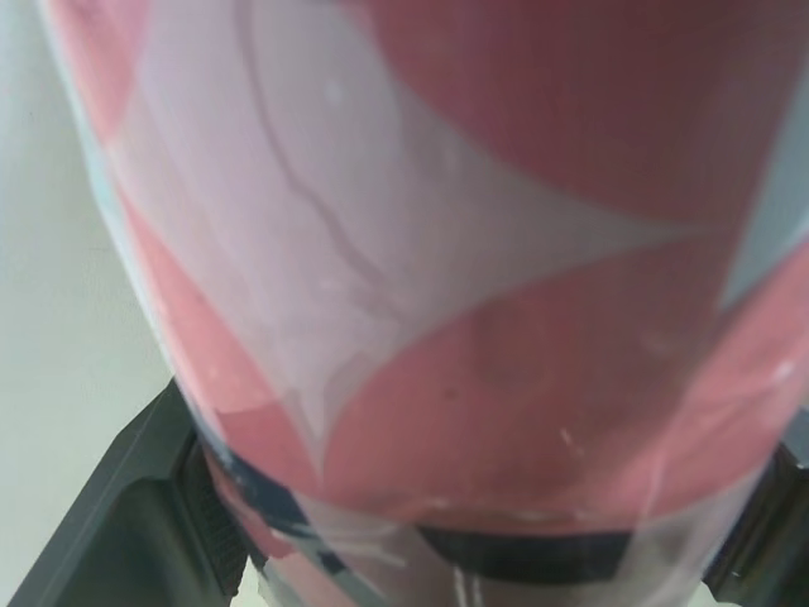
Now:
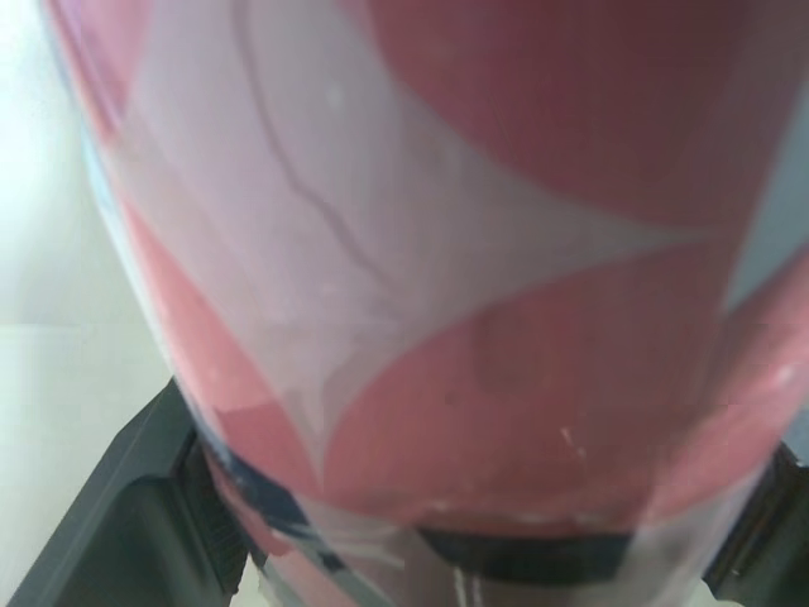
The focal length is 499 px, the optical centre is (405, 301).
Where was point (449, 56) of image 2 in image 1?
moved
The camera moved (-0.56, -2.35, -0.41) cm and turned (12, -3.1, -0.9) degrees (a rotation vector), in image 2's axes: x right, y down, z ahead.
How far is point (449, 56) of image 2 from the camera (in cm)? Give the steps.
In image 1: it moved, so can't triangulate
Depth by eye ≈ 4.3 cm
